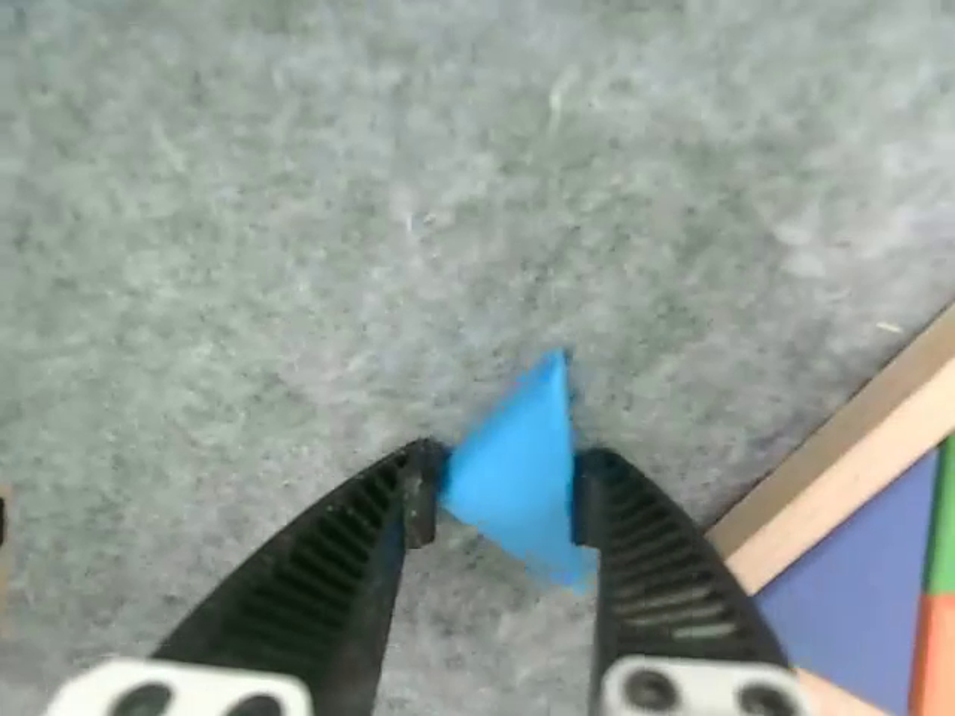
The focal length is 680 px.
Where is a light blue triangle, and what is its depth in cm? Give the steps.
Location: (523, 425)
Endpoints: (442, 488), (573, 469)
Span in the image = sqrt((573 - 442)**2 + (488 - 469)**2) = 132 px
True span ~ 2.4 cm
Depth = focal length * true span / span in the image = 680 * 2.4 / 132 = 12.4 cm
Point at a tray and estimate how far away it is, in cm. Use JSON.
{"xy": [836, 463], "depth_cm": 11.5}
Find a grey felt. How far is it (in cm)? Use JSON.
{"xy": [299, 193], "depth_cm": 10.3}
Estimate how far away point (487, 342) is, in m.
0.115
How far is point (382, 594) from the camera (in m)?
0.099
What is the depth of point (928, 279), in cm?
10.8
